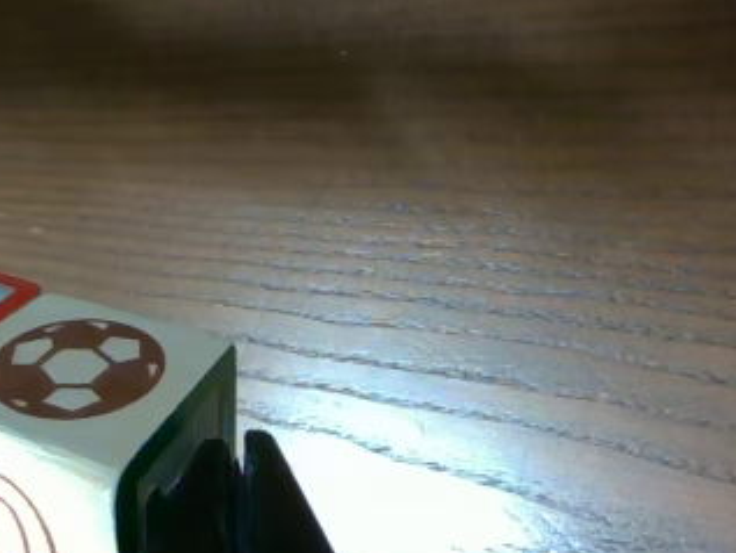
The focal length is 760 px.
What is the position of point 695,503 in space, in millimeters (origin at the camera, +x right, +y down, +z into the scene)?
(64, 45, 171)

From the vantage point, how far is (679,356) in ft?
0.550

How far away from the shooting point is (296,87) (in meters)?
0.176

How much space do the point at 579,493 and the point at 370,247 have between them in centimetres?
6.9

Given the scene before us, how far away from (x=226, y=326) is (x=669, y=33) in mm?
116

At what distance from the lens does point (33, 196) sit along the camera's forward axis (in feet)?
0.647

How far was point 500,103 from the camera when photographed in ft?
0.549

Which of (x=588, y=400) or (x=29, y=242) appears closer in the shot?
(x=588, y=400)

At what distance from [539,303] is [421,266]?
2.6 centimetres

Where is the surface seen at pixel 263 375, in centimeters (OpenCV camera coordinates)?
(-2.7, 2.5, 18.9)

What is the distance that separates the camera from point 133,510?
0.083 meters

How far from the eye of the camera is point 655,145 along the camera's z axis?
162mm

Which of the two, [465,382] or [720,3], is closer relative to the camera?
[720,3]

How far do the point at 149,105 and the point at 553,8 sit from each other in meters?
0.097

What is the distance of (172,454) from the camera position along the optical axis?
8.9cm

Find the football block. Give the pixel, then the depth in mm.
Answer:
(77, 372), 92 mm

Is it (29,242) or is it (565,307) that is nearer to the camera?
(565,307)

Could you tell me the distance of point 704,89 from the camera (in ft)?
0.522
